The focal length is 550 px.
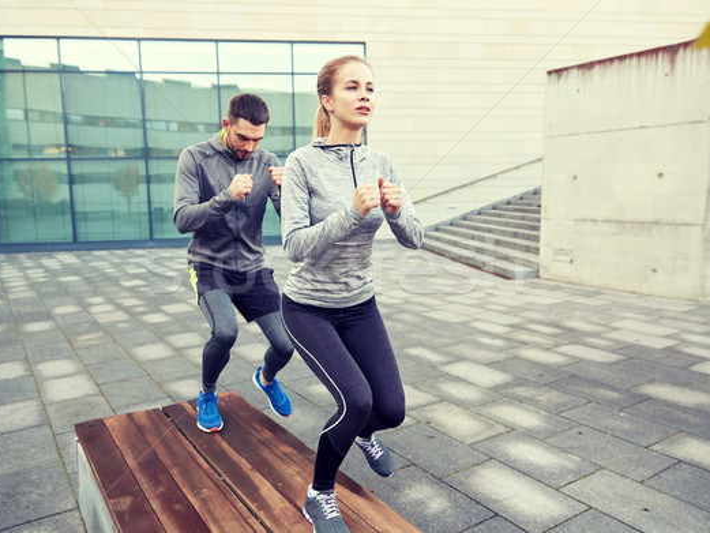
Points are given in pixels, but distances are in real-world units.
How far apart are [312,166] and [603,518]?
219 centimetres

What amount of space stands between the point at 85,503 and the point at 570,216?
855 cm

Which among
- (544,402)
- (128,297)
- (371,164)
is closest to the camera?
(371,164)

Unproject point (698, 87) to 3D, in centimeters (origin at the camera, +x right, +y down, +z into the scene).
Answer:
(458, -238, 757)

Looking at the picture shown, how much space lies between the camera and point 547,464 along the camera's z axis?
328 cm

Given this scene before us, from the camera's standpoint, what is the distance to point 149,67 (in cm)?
1492

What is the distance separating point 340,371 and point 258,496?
643 mm

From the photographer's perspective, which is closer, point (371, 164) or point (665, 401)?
point (371, 164)

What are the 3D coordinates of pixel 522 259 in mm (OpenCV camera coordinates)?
(3153, -129, 10559)

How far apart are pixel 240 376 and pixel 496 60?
14122 millimetres

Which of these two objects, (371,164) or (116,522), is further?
(371,164)

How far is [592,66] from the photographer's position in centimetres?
884

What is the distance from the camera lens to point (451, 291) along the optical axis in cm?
885

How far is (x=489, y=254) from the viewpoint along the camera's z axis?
37.9 ft

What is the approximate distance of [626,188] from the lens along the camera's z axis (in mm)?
8516

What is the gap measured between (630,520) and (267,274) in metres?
2.34

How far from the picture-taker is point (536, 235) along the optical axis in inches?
443

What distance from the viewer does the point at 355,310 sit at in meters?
2.53

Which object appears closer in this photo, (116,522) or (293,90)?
(116,522)

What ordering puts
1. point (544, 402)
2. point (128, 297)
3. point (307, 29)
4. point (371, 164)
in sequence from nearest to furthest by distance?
point (371, 164)
point (544, 402)
point (128, 297)
point (307, 29)

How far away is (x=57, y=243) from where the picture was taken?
1524 cm

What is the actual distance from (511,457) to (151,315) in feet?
17.4

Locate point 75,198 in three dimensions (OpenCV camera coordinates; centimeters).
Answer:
(-787, -192, 1529)
